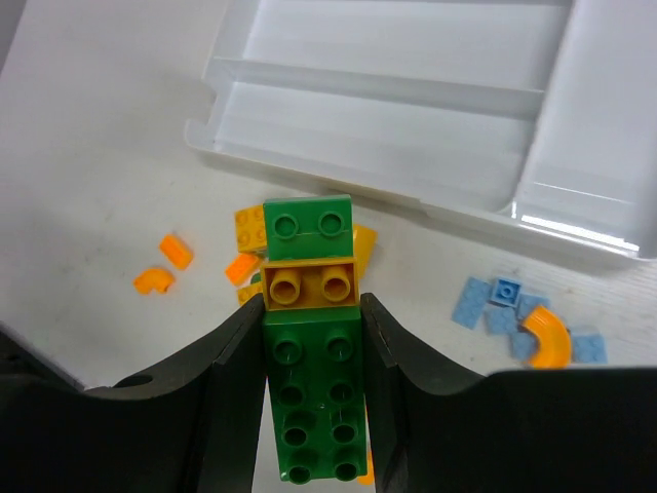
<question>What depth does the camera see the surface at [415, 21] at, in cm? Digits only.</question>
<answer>30.6</answer>
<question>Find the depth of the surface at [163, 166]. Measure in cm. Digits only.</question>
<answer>38.9</answer>
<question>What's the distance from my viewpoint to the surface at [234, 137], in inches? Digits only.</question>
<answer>14.1</answer>
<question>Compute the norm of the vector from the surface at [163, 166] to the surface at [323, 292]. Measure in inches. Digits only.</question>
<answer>12.6</answer>
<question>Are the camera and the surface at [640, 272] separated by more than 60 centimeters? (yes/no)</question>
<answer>No</answer>
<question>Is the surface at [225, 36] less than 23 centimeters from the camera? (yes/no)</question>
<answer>No</answer>
